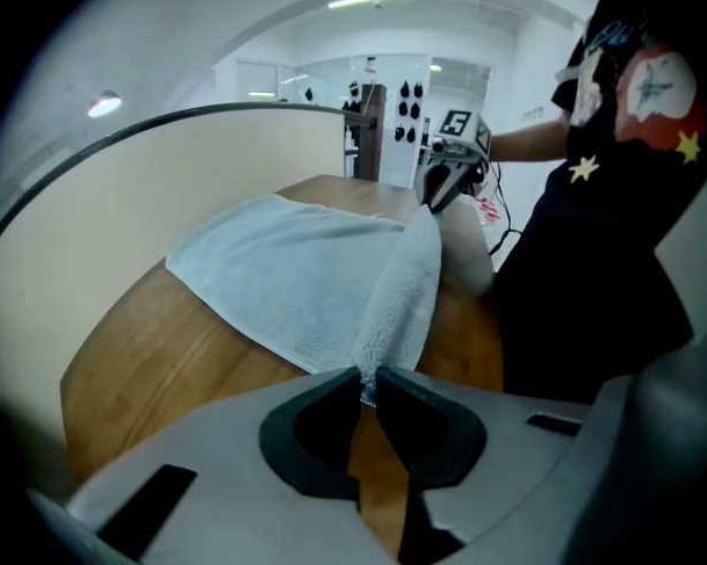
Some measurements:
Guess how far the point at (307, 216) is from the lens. Its depth is about 34.7 centimetres.
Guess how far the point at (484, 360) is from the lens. Its depth is about 14.8 centimetres.
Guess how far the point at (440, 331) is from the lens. Its depth is about 17.7 centimetres.
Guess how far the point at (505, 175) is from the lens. Its depth is about 136.8 centimetres.
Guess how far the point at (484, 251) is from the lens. Its depth is about 29.3 centimetres.
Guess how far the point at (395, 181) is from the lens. Its depth is about 289.2 centimetres.
